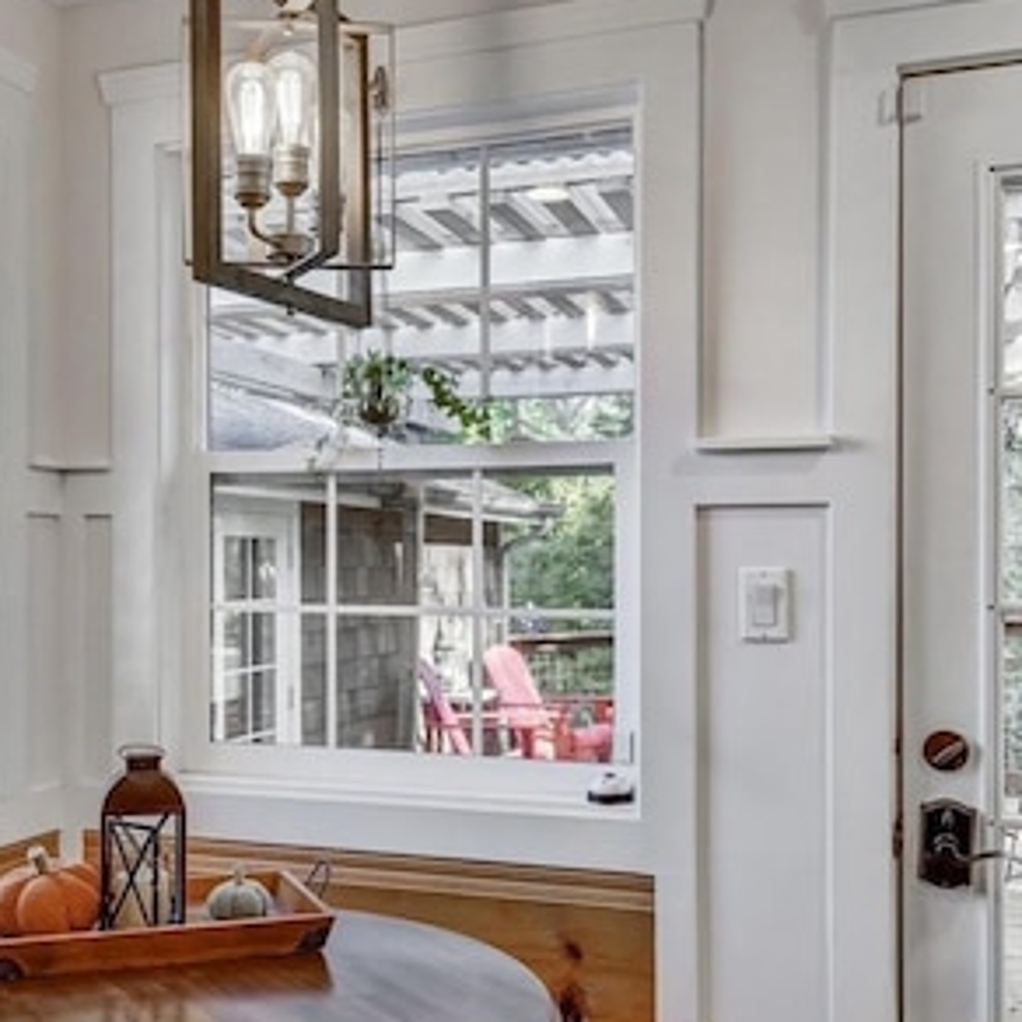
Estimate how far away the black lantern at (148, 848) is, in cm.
185.1
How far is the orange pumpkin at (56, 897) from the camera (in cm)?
178.6
